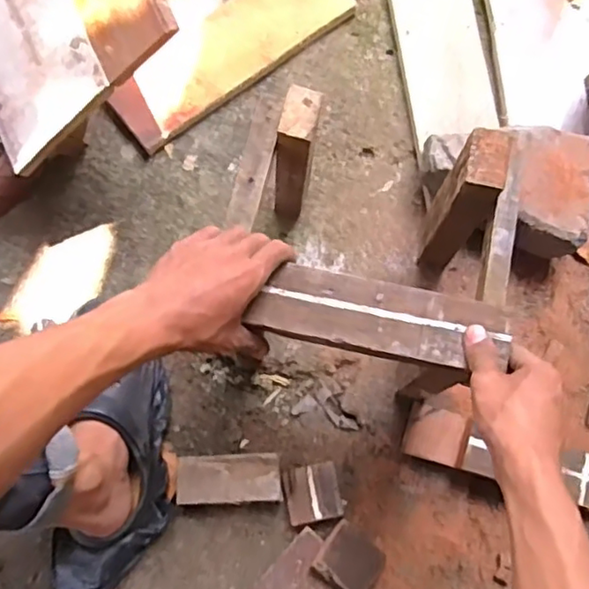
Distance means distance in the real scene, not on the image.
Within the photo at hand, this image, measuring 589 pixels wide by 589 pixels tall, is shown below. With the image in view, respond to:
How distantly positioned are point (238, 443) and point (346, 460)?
131mm

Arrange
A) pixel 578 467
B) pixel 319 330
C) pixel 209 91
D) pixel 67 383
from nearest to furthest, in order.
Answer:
pixel 67 383 → pixel 319 330 → pixel 578 467 → pixel 209 91

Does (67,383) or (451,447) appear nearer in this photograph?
(67,383)

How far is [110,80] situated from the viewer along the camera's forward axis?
586 millimetres

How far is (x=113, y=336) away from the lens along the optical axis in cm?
40.5

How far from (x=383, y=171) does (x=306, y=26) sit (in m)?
0.223

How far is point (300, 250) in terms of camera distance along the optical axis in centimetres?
79.4

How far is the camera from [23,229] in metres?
0.790

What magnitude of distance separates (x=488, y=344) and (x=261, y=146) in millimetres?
284

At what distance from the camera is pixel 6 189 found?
789mm

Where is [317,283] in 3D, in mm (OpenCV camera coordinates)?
(20, -9, 527)

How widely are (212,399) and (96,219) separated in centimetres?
27.5

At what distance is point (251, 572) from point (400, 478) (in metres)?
0.200

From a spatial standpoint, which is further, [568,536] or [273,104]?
[273,104]

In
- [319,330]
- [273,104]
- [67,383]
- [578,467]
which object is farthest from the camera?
[578,467]

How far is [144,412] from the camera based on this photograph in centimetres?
70.2

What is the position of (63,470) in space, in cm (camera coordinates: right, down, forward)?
(-20.7, 15.8, 56.0)

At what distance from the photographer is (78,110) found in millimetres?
600

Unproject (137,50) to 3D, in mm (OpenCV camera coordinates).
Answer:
(-142, -221, 568)

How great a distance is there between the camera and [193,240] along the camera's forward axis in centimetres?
51.0

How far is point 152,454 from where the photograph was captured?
721 mm

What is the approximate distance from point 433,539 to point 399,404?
0.504 feet

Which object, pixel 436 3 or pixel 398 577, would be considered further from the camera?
pixel 436 3
